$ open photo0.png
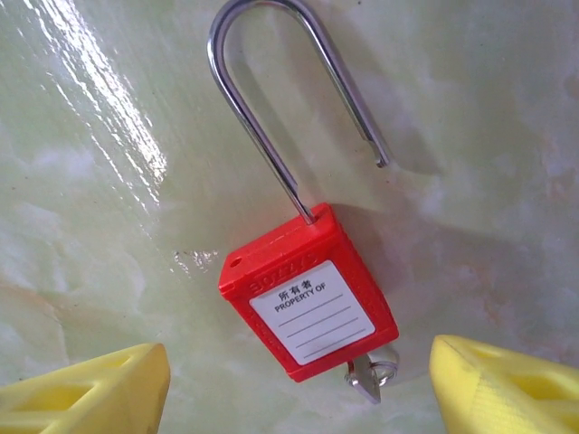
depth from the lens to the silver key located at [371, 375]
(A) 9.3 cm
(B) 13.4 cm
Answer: B
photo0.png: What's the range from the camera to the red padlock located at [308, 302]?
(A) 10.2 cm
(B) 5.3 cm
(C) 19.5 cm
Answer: A
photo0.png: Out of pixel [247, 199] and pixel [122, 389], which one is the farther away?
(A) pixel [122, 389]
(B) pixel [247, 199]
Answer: B
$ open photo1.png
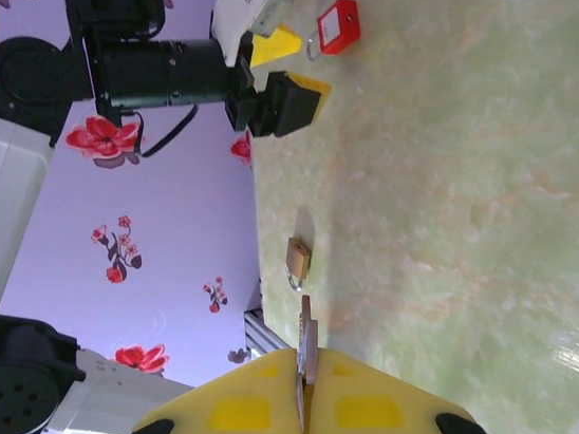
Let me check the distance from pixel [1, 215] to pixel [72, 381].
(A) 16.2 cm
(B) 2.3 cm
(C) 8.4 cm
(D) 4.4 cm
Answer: A
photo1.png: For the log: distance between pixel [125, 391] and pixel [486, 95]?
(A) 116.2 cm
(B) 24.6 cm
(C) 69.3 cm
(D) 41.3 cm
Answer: D
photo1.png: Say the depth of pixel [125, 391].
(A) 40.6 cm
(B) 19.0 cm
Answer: A
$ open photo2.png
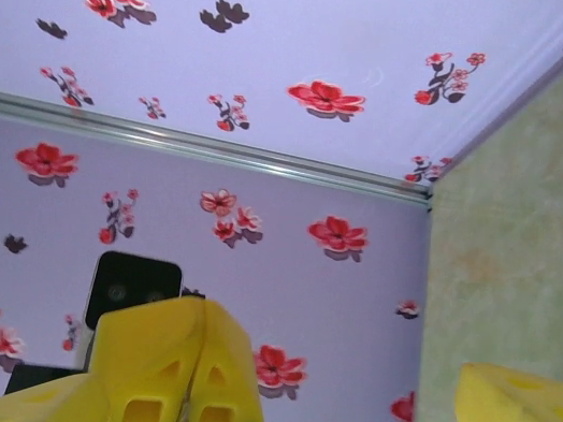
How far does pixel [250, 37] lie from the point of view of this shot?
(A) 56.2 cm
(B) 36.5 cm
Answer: A
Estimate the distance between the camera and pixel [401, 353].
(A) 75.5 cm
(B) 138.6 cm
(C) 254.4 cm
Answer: A
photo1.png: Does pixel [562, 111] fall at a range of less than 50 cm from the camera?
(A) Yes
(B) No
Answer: A
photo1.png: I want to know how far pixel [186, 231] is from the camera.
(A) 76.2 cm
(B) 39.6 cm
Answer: A
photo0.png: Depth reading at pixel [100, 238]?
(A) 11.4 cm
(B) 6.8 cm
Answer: A
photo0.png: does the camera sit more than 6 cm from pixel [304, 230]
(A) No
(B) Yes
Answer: B
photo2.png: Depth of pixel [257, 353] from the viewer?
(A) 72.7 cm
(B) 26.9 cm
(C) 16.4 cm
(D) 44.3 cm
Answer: A
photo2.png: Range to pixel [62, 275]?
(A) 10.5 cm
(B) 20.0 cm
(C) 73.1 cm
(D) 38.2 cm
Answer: C
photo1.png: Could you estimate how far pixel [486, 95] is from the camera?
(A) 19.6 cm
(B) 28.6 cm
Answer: B
